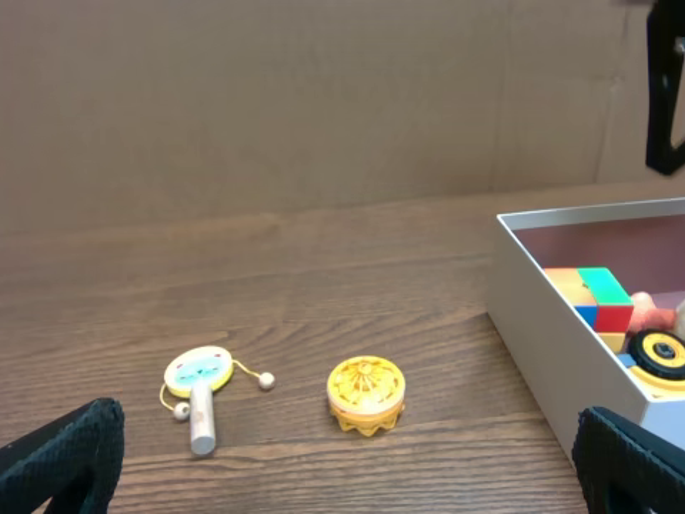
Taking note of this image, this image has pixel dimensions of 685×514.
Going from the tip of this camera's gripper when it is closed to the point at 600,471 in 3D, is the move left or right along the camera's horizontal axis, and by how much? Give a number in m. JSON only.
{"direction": "right", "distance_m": 0.048}

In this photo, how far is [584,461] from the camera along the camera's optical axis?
9.1 centimetres

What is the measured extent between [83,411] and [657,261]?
42.8cm

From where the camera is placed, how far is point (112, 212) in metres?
0.61

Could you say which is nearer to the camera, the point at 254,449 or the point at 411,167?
the point at 254,449

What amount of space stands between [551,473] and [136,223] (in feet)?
1.83

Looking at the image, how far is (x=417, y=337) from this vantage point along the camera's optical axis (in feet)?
1.23

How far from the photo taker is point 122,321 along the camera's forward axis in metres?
0.43

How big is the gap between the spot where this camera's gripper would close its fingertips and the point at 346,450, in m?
0.21

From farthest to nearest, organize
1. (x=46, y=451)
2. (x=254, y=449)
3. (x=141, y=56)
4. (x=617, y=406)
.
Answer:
(x=141, y=56) > (x=254, y=449) > (x=617, y=406) > (x=46, y=451)

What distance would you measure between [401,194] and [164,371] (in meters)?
0.38

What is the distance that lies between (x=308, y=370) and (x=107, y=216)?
16.15 inches

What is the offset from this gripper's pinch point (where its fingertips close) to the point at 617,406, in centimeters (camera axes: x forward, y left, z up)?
(11.7, -12.7, -3.6)

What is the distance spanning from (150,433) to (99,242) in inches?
13.86

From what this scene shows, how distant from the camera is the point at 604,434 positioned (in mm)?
84

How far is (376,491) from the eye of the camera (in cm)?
26.2

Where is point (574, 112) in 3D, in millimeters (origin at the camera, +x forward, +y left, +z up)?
(579, -294, 184)

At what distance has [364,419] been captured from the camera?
286 mm

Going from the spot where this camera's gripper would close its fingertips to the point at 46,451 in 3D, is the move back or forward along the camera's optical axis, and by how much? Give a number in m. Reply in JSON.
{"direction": "back", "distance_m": 0.023}

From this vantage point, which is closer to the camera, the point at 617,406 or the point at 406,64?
the point at 617,406

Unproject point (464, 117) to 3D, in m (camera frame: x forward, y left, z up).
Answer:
(0.574, -0.152, 0.173)

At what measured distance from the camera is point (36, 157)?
0.57 metres

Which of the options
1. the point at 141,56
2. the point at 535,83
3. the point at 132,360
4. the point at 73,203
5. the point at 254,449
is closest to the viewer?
the point at 254,449

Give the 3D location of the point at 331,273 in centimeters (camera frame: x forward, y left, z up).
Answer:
(47.5, 1.1, -1.7)

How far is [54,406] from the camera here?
1.119 feet

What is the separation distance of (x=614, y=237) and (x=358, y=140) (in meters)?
0.32

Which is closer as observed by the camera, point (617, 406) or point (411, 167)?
point (617, 406)
